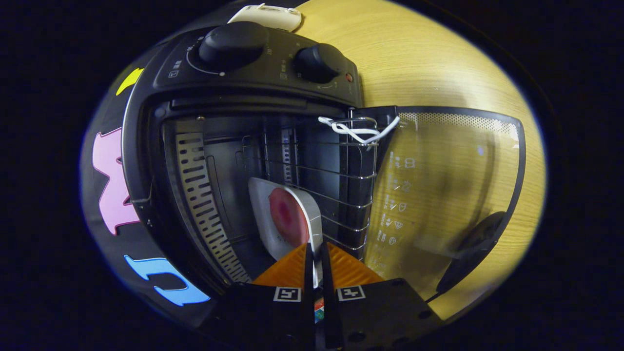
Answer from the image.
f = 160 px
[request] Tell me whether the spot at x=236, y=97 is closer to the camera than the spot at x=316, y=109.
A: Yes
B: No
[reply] A
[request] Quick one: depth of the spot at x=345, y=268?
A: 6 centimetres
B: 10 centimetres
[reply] B
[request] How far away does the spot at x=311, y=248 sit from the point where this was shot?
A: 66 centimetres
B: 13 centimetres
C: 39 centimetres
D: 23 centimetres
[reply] B
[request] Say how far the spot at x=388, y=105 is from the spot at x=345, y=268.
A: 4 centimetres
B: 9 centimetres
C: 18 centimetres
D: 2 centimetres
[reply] C
